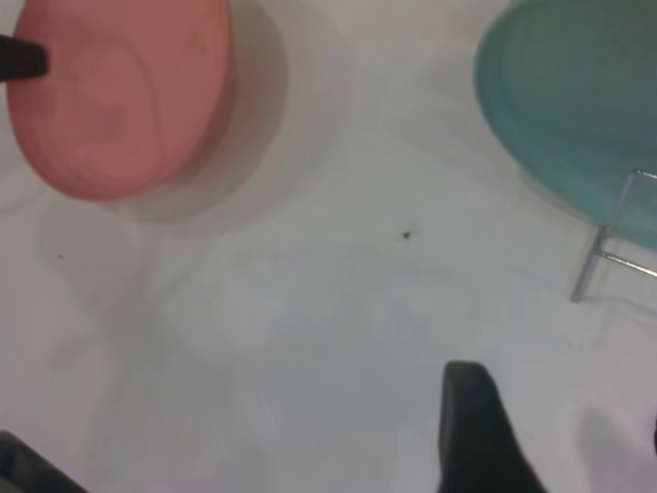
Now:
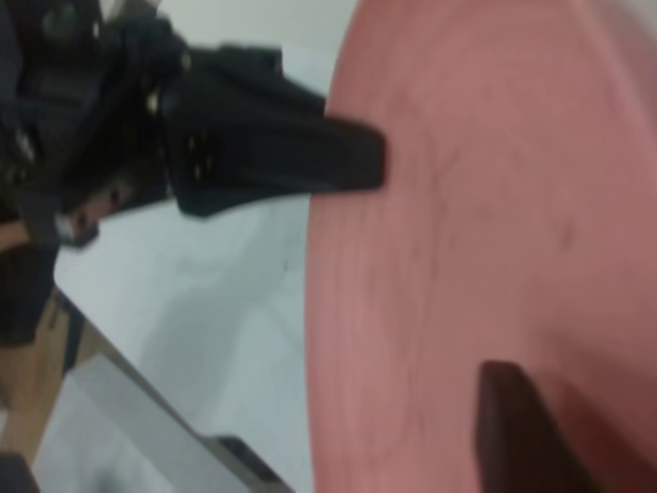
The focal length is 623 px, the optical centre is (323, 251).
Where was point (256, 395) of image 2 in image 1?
[26, 384]
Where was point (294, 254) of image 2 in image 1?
[71, 243]
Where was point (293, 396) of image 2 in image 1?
[66, 382]
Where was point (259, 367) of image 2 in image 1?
[30, 355]
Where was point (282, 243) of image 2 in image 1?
[59, 233]
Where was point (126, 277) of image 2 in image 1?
out of view
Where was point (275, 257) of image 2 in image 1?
[51, 246]
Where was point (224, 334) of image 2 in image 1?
out of view
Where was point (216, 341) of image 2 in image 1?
out of view
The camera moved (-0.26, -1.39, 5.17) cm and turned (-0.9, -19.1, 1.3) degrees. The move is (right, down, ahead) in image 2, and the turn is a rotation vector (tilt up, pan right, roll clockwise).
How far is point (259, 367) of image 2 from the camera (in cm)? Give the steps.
In image 1: (30, 355)
Lens distortion: small
Corrected for the turn = (30, 355) rotated by (0.9, 19.1, -1.3) degrees = (259, 340)
Disparity in y = 340 - 367 = -27 px
Pixels from centre = 340 - 251 = 89 px
Depth = (focal length * move down - pixels from centre * move ahead) / disparity = (623 * (-1.39) - 89 * 5.17) / (-27) = (-865.97 - 460.13) / (-27) = -1326.1 / (-27) = 49.1 cm
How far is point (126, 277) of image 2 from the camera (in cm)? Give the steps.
In image 1: out of view, so can't triangulate
Depth ≈ 67.2 cm
